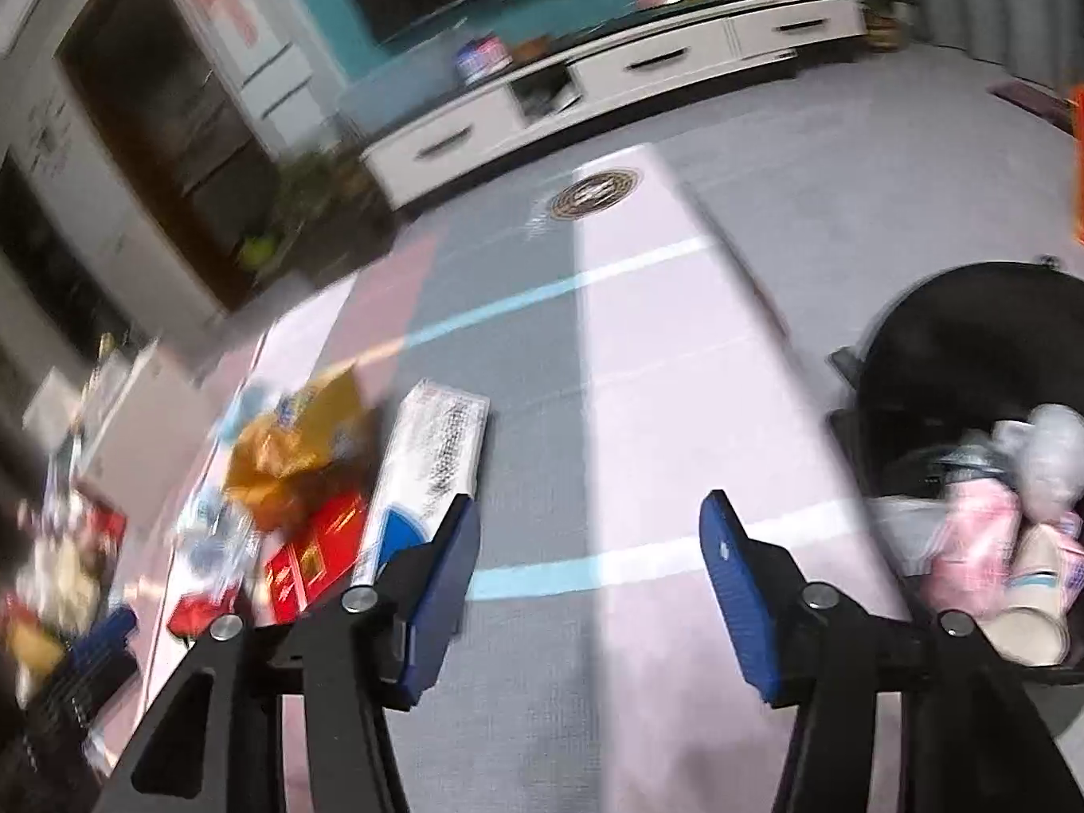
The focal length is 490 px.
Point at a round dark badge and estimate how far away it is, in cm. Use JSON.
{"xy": [596, 193], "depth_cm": 43.2}
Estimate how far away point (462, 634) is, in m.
0.201
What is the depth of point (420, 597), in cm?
7.8
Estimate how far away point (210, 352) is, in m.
2.110
